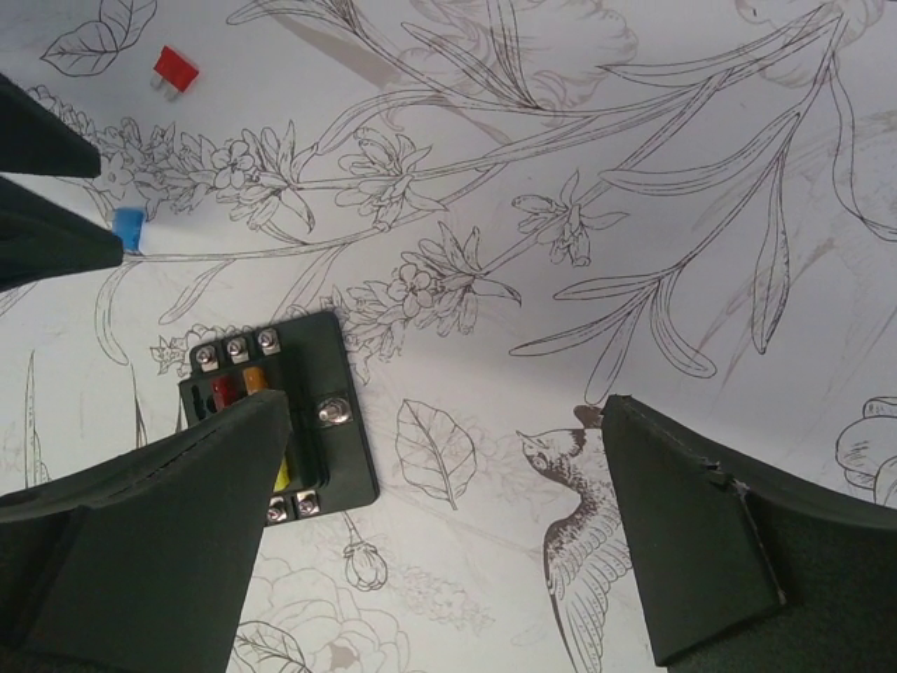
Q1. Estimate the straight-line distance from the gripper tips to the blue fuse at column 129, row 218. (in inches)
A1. It's 7.7 inches.

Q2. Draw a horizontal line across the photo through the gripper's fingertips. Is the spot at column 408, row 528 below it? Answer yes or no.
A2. Yes.

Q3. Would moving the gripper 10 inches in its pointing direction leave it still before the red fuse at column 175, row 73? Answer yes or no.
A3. no

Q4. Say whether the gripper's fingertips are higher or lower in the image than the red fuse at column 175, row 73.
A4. In the image, the gripper's fingertips appear lower than the red fuse at column 175, row 73.

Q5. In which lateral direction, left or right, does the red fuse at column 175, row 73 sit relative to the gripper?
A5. From what I can see, left.

